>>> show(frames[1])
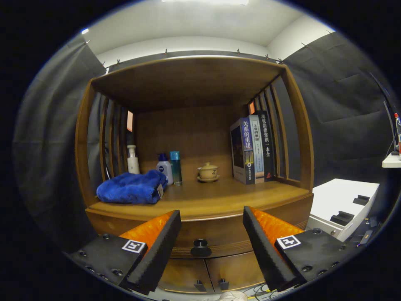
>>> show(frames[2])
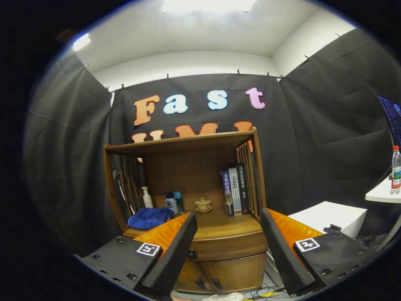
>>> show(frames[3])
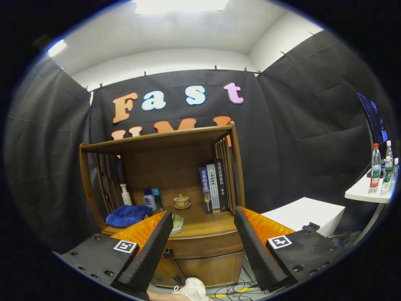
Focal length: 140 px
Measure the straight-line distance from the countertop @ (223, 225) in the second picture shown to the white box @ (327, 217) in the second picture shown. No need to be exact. About 58 cm, straight-line.
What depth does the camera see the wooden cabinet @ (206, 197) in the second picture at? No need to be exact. Around 79 cm.
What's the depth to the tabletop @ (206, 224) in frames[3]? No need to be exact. Roughly 47 cm from the viewpoint.
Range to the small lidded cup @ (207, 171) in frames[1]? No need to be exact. I'd say 52 cm.
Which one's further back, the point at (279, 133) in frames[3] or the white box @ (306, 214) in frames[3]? The point at (279, 133) in frames[3], I'd say.
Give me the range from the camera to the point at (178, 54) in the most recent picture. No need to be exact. 146 cm, roughly.
